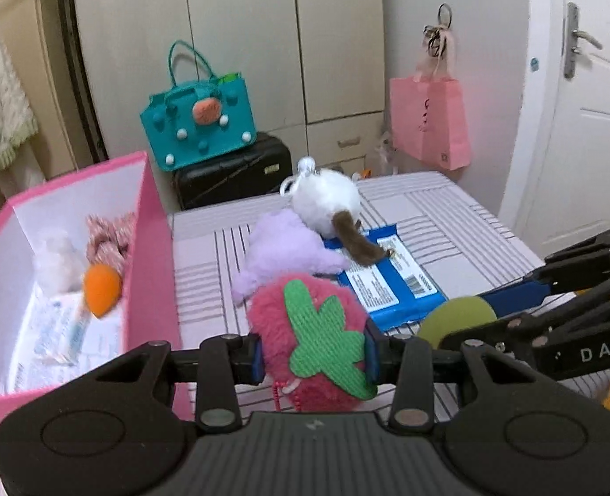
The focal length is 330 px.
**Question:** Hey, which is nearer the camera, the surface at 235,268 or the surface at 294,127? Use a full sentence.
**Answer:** Comparing the surface at 235,268 with the surface at 294,127, the nearer to the camera is the surface at 235,268.

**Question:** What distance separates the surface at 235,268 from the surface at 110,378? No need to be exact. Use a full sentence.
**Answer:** Between the surface at 235,268 and the surface at 110,378, the distance is 265 millimetres.

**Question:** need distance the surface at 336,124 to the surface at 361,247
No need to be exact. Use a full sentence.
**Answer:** The distance separating the surface at 336,124 and the surface at 361,247 is roughly 1019 millimetres.

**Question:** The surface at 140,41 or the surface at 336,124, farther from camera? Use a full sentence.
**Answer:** In this photo, of the surface at 140,41 and the surface at 336,124, the more distant one is the surface at 336,124.

